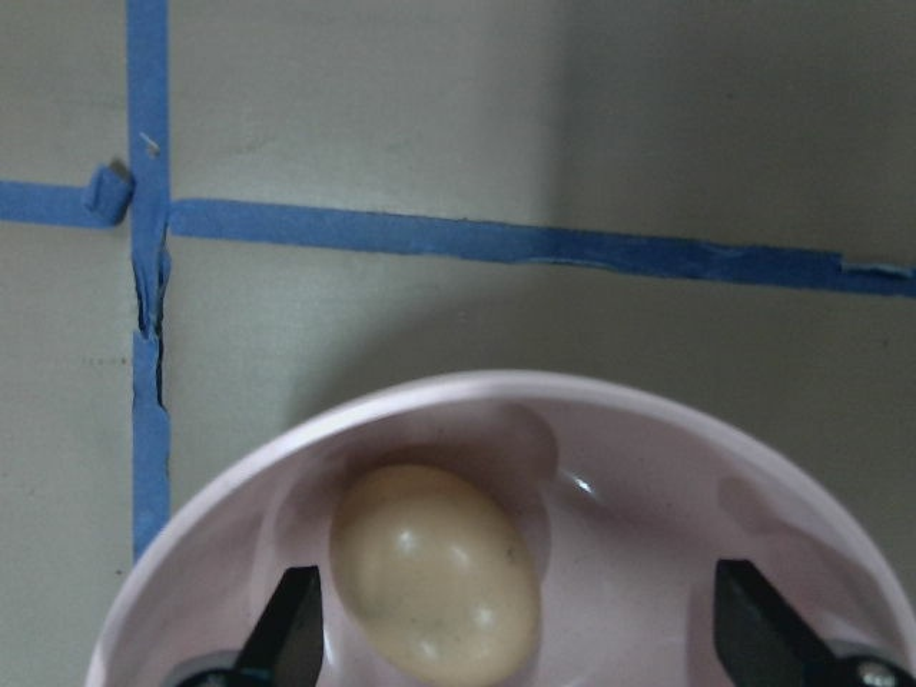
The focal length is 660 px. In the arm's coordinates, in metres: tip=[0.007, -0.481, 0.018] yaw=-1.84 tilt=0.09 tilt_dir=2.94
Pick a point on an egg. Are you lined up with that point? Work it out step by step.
Egg: pixel (434, 571)
Going straight down, the gripper lands at: (513, 583)
Gap right in the image ≈ -0.019 m
Gap up in the image ≈ 0.007 m
Image right, in the arm's axes = (cos(yaw), sin(yaw)) = (cos(-1.84), sin(-1.84)) = (-0.266, -0.964)
Image up, in the arm's axes = (-sin(yaw), cos(yaw)) = (0.964, -0.266)
Move = gap right × image right + gap up × image up = -0.019 × (-0.266, -0.964) + 0.007 × (0.964, -0.266) = (0.012, 0.016) m
Goal = tip + move = (0.007, -0.481) + (0.012, 0.016) = (0.019, -0.465) m
Length of the move = √(0.012² + 0.016²) = 0.02000 m
Lined up (within 0.02 m)? 0.02000 ≥ 0.02, so no
